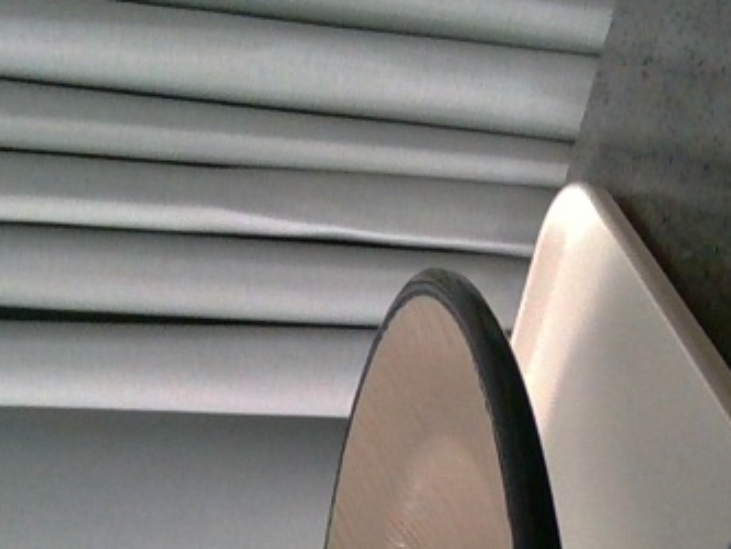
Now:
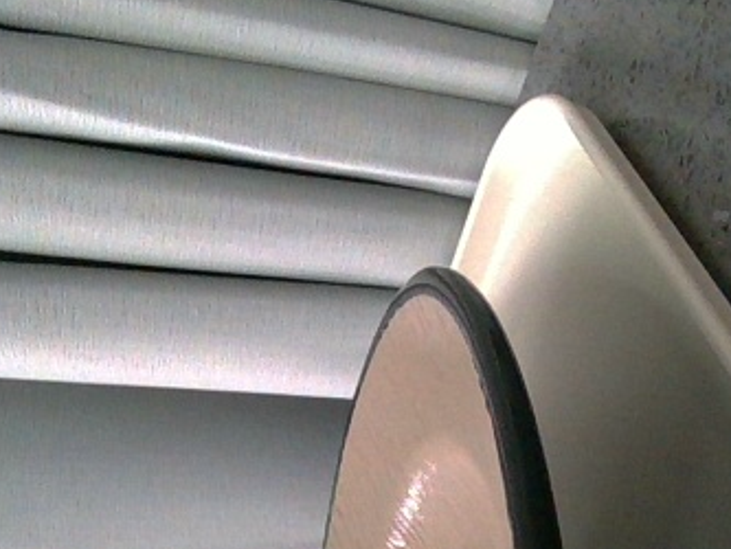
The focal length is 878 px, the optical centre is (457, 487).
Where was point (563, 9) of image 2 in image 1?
[590, 119]
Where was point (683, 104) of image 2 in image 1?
[666, 183]
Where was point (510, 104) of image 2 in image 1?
[556, 188]
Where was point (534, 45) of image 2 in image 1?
[572, 144]
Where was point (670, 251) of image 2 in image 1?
[653, 280]
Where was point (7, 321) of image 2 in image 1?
[197, 367]
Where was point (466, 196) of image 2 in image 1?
[529, 257]
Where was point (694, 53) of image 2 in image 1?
[670, 150]
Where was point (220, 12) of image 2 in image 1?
[350, 142]
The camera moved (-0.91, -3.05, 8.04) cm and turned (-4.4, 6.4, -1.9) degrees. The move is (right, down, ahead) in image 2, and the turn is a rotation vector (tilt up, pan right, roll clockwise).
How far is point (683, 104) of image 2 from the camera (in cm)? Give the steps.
Same point in image 1: (666, 183)
Lens distortion: small
Corrected for the turn = (666, 183) rotated by (4.4, -6.4, 1.9) degrees = (580, 118)
Shift in x = 580 - 683 = -103 px
Pixels from centre = 580 - 457 = 123 px
Depth = (focal length · move right - pixels from centre · move ahead) / shift = (878 · (-0.91) - 123 · 8.04) / (-103) = (-798.98 - 988.92) / (-103) = -1787.9 / (-103) = 17.4 cm
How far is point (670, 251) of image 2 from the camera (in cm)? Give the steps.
Same point in image 1: (653, 280)
Lens distortion: small
Corrected for the turn = (653, 280) rotated by (4.4, -6.4, 1.9) degrees = (563, 217)
Shift in x = 563 - 670 = -107 px
Pixels from centre = 563 - 457 = 106 px
Depth = (focal length · move right - pixels from centre · move ahead) / shift = (878 · (-0.91) - 106 · 8.04) / (-107) = (-798.98 - 852.24) / (-107) = -1651.22 / (-107) = 15.4 cm
